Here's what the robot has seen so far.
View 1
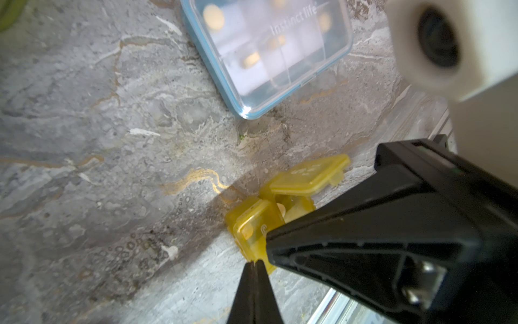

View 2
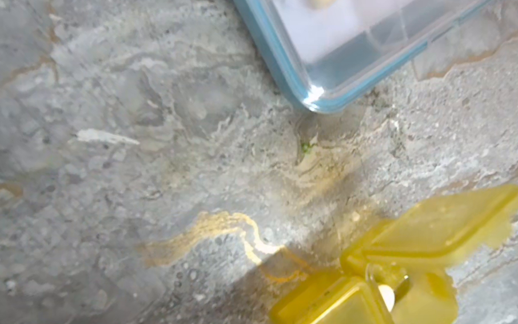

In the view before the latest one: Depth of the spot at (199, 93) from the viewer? approx. 10.6 cm
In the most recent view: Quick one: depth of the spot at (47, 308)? approx. 10.4 cm
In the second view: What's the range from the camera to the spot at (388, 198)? approx. 13.6 cm
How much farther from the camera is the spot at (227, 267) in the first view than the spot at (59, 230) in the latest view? 2.0 cm
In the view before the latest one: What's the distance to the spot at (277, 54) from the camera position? approx. 10.4 cm
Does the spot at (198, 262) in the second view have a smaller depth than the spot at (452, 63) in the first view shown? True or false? false
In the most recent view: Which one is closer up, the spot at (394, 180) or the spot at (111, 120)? the spot at (111, 120)
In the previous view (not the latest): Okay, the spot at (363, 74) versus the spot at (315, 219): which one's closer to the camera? the spot at (315, 219)
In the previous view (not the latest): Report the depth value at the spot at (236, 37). approx. 9.3 cm
